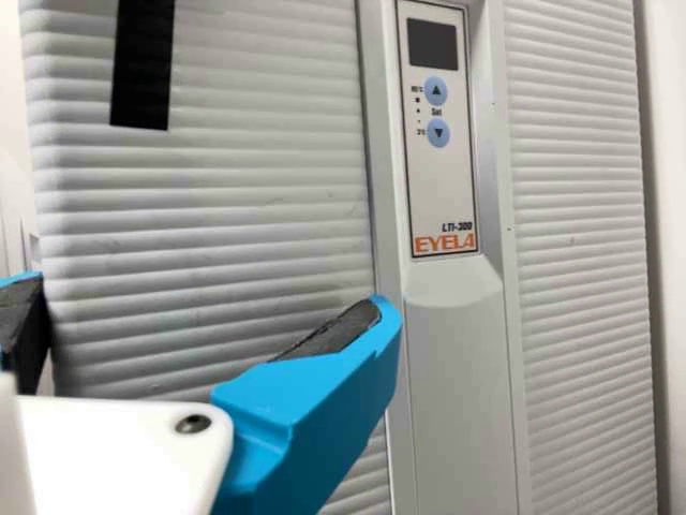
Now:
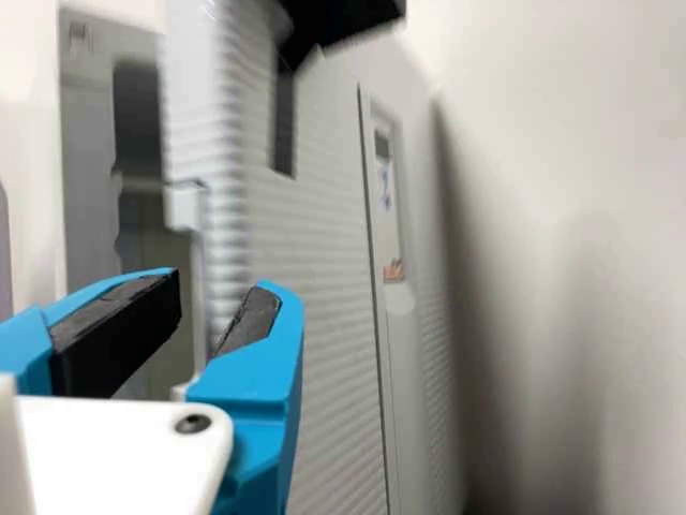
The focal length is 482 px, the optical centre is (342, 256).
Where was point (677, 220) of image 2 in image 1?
out of view
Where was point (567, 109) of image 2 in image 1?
out of view
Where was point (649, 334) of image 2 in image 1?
out of view
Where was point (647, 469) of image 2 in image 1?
out of view
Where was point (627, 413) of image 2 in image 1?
out of view
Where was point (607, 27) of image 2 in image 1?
out of view
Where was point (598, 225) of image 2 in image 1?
out of view
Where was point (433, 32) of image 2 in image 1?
out of view
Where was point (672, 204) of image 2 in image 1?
out of view
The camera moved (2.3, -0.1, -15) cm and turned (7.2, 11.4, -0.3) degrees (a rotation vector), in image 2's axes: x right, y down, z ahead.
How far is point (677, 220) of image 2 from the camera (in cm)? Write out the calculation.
Match in image 1: out of view, so can't triangulate
Depth ≈ 39.8 cm
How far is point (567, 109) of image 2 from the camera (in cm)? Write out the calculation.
Match in image 1: out of view, so can't triangulate
Depth ≈ 43.7 cm
